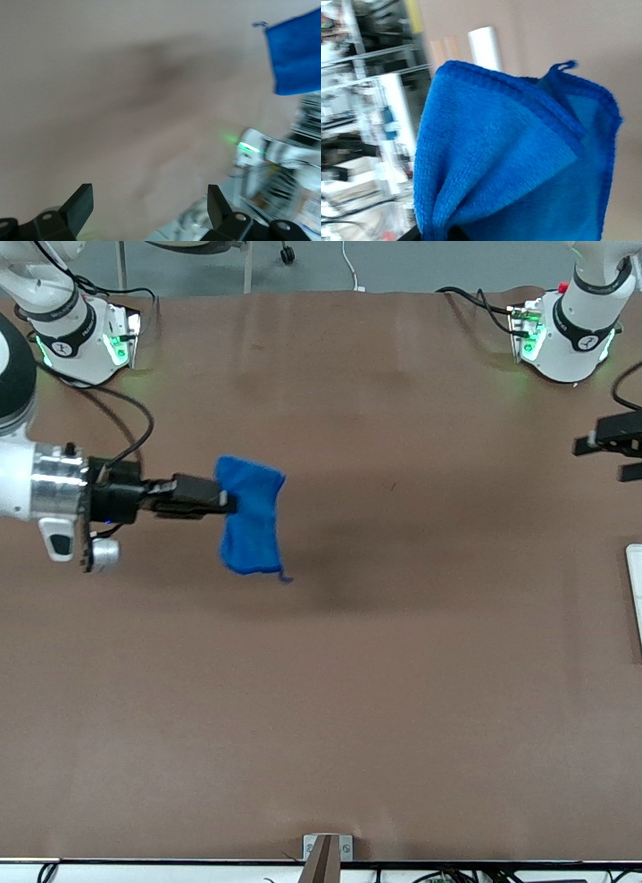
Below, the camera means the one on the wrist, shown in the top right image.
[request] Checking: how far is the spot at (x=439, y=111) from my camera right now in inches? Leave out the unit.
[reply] 5.6
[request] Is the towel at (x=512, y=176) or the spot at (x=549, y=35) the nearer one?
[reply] towel at (x=512, y=176)
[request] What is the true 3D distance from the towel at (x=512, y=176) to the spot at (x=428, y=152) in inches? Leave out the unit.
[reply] 1.5
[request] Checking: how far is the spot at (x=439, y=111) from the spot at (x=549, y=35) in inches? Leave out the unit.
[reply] 22.8
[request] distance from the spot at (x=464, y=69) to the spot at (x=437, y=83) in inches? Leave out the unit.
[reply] 0.5
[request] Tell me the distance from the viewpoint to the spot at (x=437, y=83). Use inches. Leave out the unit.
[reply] 5.7
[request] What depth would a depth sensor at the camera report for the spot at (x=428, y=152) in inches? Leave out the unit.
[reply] 5.5
